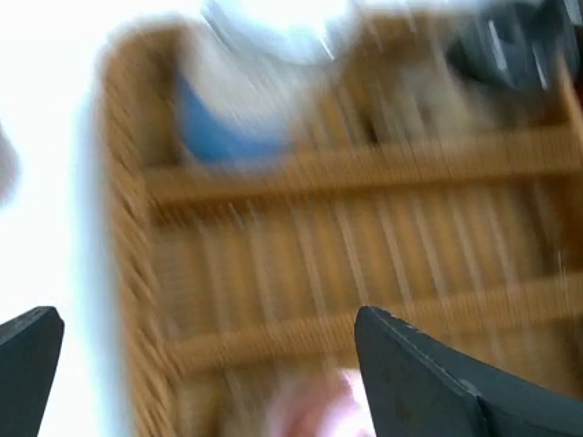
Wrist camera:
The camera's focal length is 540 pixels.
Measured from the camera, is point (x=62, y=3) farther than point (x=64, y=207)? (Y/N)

Y

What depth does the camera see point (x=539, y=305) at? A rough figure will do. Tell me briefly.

The camera depth at point (x=539, y=305) is 30 cm.

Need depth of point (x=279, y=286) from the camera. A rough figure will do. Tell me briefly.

Looking through the camera, point (x=279, y=286) is about 32 cm away.

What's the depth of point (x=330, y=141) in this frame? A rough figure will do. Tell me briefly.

The camera depth at point (x=330, y=141) is 36 cm.

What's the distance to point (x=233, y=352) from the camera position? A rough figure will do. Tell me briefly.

The camera sees point (x=233, y=352) at a depth of 25 cm.

